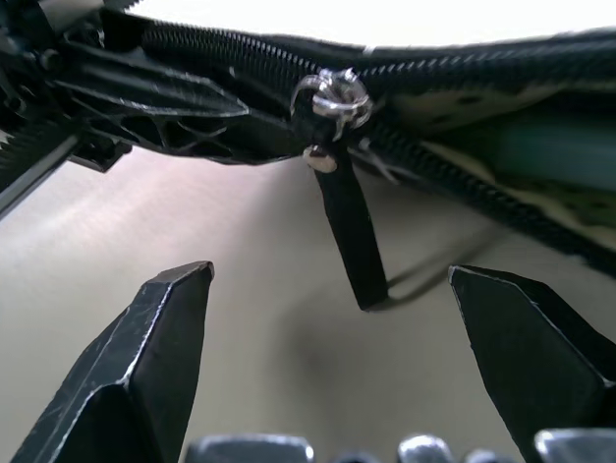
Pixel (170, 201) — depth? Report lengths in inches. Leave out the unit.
6.4
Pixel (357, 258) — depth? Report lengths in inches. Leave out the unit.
4.0
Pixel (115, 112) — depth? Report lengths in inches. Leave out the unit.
3.8
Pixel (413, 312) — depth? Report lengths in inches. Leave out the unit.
4.3
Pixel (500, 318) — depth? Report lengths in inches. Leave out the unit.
3.2
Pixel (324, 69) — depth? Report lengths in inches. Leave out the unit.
2.9
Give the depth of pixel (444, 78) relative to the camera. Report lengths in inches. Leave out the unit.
2.6
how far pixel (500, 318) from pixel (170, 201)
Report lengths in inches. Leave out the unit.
5.2
